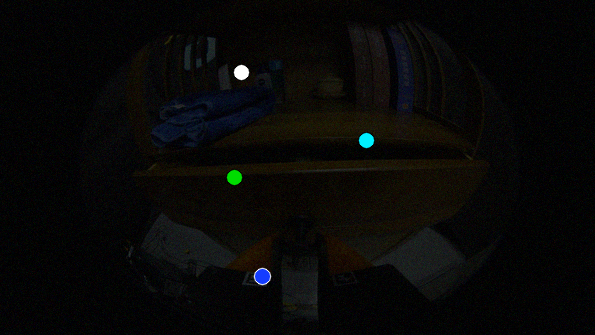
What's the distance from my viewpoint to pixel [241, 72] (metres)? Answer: 0.346 metres
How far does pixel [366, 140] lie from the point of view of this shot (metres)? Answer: 0.125 metres
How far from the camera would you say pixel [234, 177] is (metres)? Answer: 0.103 metres
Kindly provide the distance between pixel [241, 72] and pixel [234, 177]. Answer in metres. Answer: 0.459 metres
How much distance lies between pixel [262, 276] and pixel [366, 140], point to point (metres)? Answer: 0.141 metres
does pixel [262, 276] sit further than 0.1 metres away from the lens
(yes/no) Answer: no
